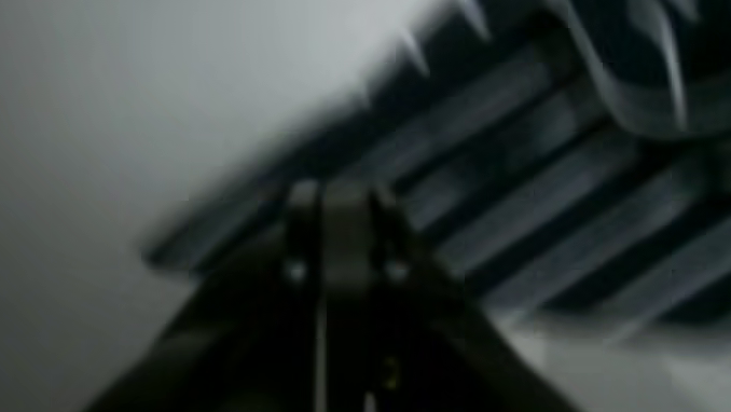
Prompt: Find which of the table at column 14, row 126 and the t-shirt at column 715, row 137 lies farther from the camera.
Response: The table.

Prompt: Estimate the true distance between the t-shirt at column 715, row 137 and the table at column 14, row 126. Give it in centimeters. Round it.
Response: About 35 centimeters.

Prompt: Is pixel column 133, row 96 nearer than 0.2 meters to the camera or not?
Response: No.

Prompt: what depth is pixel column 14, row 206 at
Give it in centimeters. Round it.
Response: About 33 centimeters.

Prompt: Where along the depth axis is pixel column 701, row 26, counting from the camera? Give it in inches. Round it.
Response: About 9 inches.

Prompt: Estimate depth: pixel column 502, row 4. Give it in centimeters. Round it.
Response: About 25 centimeters.

